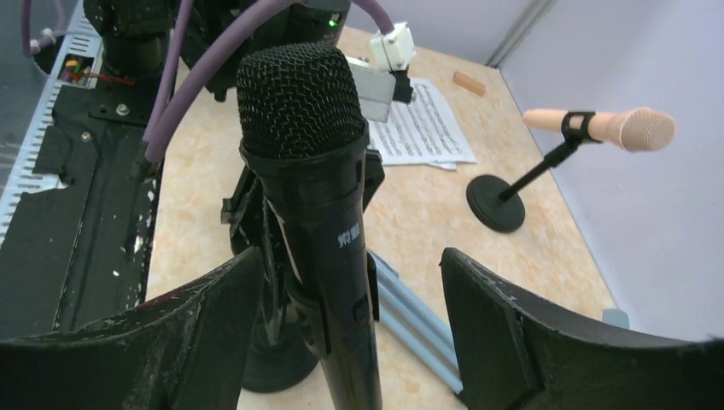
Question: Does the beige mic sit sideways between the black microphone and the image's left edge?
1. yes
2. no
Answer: 2.

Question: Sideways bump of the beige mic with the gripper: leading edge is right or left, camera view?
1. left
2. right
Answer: 2.

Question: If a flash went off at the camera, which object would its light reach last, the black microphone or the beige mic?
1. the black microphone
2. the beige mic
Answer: 2.

